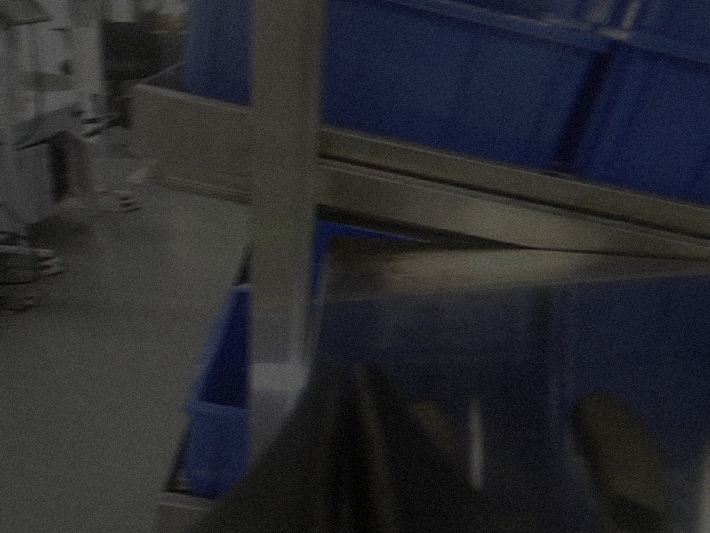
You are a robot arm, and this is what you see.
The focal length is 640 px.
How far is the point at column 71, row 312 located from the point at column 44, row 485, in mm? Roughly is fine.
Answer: 771
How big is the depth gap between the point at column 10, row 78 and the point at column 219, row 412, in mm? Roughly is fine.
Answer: 1224
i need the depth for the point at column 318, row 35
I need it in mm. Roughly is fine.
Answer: 586
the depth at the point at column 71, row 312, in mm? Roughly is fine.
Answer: 2020
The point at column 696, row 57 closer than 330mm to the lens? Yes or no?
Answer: No
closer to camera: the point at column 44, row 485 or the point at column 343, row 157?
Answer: point at column 343, row 157
